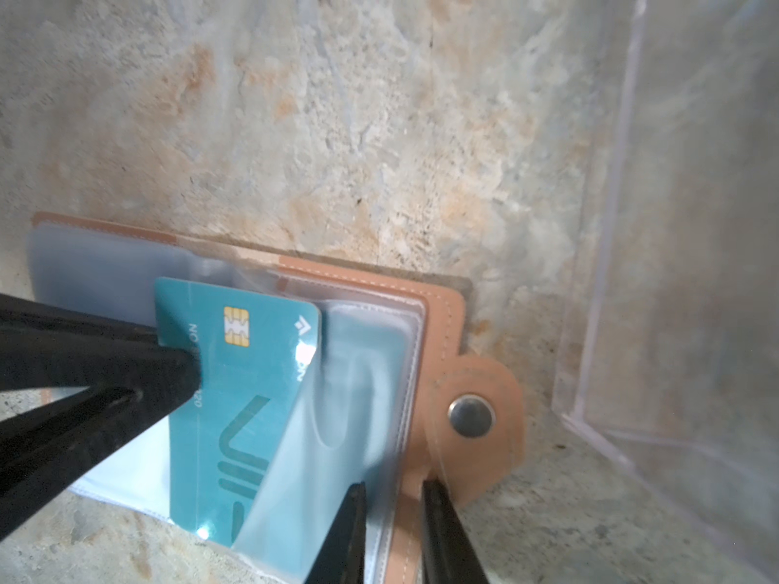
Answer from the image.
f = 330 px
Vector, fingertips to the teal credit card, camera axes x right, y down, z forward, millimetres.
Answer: (-46, -43, 10)
